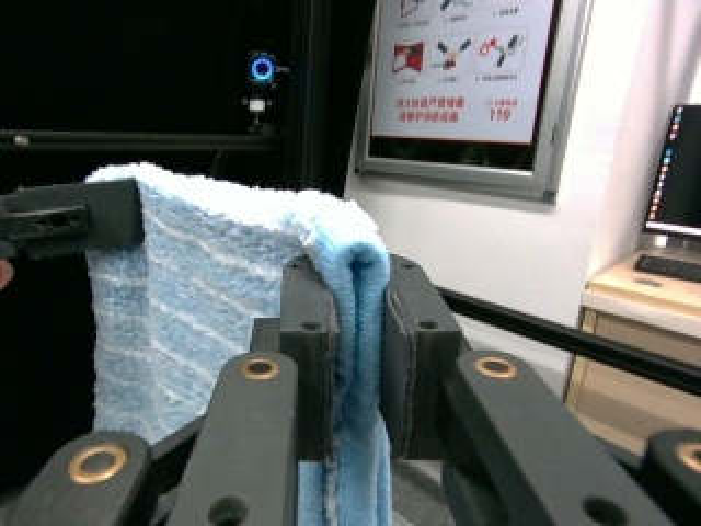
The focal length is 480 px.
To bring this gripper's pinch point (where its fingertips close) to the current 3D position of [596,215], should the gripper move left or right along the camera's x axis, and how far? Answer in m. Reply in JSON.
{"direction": "right", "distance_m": 0.566}

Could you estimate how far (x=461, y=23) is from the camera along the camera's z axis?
4.078 ft

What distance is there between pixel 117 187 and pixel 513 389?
147 millimetres

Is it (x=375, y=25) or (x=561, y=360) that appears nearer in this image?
(x=561, y=360)

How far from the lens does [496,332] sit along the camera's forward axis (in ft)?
4.478

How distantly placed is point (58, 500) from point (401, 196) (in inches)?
57.69

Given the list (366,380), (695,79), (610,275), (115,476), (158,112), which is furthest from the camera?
(695,79)

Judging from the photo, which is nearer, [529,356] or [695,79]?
[529,356]

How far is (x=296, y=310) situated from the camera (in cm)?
8.2

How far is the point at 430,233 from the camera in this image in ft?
4.715

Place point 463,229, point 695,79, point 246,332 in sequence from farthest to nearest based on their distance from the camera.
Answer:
point 695,79 > point 463,229 > point 246,332

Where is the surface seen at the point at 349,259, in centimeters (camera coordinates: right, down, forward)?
(0.0, -0.1, 9.5)

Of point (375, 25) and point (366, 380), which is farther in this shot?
point (375, 25)

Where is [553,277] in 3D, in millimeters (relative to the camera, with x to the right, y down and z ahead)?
(499, 35, 1232)

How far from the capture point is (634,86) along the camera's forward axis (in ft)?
3.605

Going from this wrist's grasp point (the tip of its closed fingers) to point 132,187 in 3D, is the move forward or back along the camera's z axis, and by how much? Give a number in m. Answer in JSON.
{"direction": "forward", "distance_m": 0.051}

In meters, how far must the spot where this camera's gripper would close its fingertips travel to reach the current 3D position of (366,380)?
0.025

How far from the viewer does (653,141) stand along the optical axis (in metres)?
1.345

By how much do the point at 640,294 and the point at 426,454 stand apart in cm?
123.4

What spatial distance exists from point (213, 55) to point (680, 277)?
1.284 m

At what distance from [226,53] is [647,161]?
45.35 inches

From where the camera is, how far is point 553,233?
3.989 ft

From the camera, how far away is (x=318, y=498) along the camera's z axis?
88 mm

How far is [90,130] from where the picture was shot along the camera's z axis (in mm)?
1002

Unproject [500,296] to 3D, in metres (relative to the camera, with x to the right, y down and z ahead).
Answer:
(0.400, 0.092, 1.327)

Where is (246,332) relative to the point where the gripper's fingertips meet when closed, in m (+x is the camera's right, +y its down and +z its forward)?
(-0.030, 0.015, 0.030)

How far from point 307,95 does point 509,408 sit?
50.50 inches
